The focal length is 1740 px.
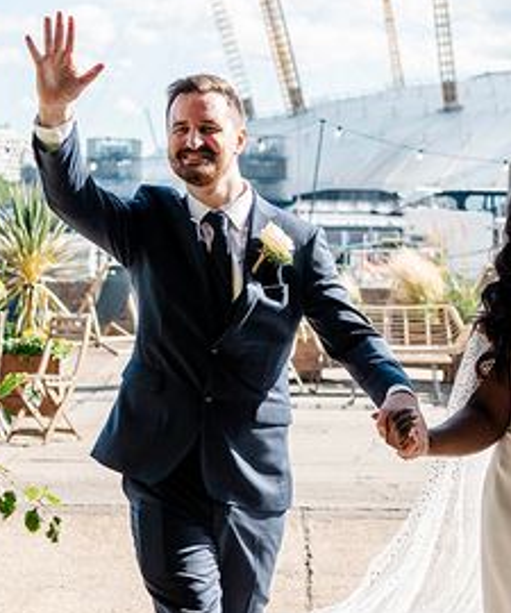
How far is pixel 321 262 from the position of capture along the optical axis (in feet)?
14.0

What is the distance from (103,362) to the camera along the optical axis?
20.2 meters

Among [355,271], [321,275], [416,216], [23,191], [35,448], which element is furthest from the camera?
[416,216]

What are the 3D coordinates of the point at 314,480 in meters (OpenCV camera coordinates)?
(0.36, 1.07, 10.72)

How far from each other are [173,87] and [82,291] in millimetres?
17591

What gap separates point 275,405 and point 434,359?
11.1 metres

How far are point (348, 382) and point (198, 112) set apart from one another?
45.8ft

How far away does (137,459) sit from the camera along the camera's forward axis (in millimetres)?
3913

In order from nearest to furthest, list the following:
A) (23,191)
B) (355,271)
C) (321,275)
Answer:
(321,275) < (23,191) < (355,271)

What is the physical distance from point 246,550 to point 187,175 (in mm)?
865

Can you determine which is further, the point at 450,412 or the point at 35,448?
the point at 35,448

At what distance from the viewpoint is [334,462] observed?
11631 millimetres

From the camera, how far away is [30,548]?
27.6 feet

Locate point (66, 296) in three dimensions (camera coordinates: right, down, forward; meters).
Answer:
(-2.31, -0.13, 21.53)

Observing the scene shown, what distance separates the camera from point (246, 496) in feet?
12.9

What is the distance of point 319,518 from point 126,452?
17.4 feet

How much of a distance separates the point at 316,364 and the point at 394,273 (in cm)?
173

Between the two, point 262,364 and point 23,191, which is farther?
point 23,191

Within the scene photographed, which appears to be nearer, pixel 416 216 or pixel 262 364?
pixel 262 364

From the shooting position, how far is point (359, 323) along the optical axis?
4321 mm

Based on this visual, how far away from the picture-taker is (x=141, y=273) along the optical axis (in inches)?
159

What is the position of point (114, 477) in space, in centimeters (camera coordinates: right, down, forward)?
(-84, 103, 1050)

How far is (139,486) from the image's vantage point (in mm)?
3939
